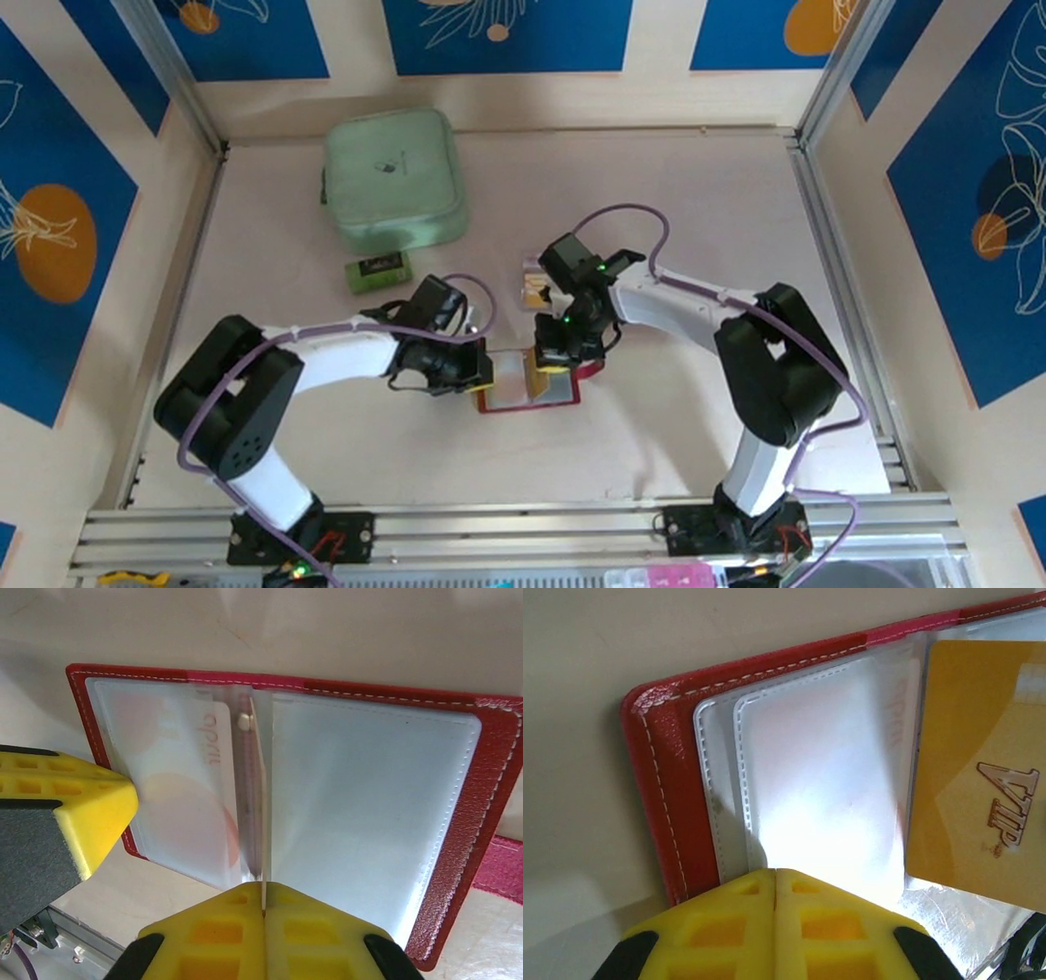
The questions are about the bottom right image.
forward gap from the gripper tips along the gripper's axis to the gold card at (986,787)	1.1 inches
fingertip-to-gold card at (986,787) lateral offset	Right 2.5 inches
fingertip distance (the open card holder at (657,767))	1.8 inches
Camera frame vertical offset sign from the tool axis for the gold card at (986,787)	Up
